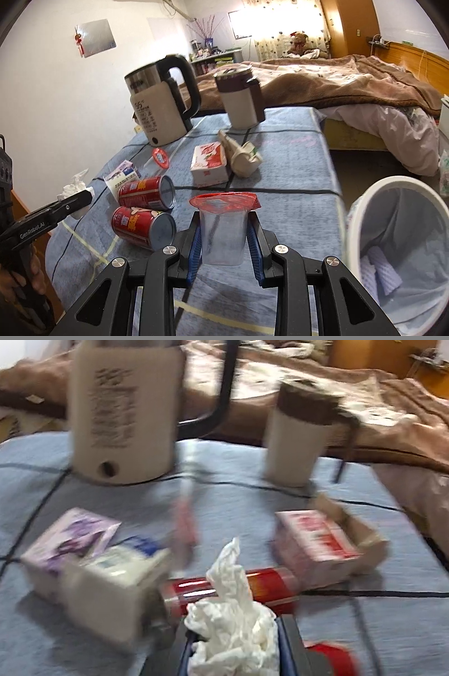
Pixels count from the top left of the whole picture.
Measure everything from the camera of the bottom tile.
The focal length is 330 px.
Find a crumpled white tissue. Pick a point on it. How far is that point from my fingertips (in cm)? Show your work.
Where the fingertips would meet: at (234, 626), depth: about 13.1 cm
Crumpled white tissue: at (234, 649), depth: about 9.2 cm
Ahead = object depth - fingertip depth = 9.2 - 13.1 = -3.9 cm
Right of the fingertips: about 0.0 cm
Down from the fingertips: about -0.3 cm
Straight-line distance = sqrt(ahead^2 + right^2 + down^2) = sqrt((-3.9)^2 + 0.0^2 + (-0.3)^2) = 3.9 cm
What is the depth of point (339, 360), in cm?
233.7
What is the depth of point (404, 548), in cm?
36.1
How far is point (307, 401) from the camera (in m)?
0.36
